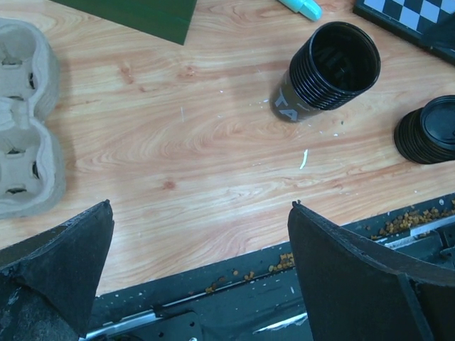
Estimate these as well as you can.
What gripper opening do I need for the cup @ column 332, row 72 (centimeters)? Something like 8 centimeters.
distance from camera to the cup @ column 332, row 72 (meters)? It's about 0.40 meters away.
